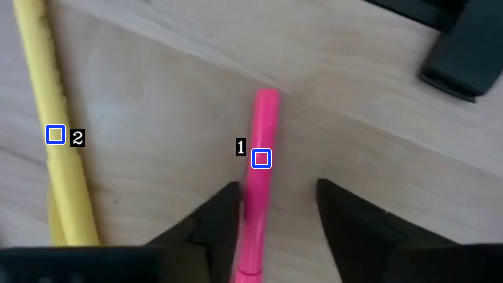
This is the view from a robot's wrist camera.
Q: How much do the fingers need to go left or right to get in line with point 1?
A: left by 7 mm
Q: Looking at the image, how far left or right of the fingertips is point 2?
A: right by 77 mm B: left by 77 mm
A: B: left by 77 mm
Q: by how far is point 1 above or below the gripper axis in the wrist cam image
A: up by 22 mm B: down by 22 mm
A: A: up by 22 mm
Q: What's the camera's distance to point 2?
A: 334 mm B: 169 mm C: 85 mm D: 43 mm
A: C: 85 mm
